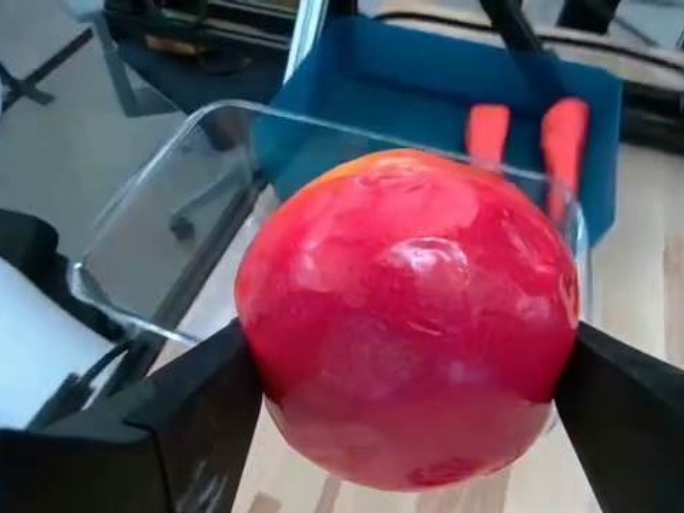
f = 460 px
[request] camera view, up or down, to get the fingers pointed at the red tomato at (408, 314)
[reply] up
